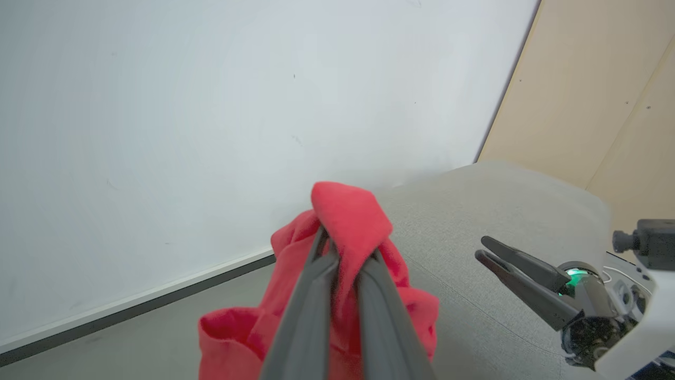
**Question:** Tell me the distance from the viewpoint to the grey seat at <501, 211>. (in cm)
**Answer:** The z-distance from the camera to the grey seat at <501, 211> is 70.1 centimetres.

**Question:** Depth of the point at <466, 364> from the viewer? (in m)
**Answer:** Looking through the camera, the point at <466, 364> is about 0.436 metres away.

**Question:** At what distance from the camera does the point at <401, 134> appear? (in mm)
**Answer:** The distance between the lens and the point at <401, 134> is 1047 millimetres.

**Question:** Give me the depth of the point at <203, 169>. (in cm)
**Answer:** The distance from the camera to the point at <203, 169> is 60.5 centimetres.

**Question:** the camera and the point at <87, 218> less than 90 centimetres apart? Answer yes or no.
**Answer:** Yes.

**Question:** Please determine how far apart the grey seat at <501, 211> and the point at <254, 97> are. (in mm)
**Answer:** The real-world distance between the grey seat at <501, 211> and the point at <254, 97> is approximately 710 millimetres.

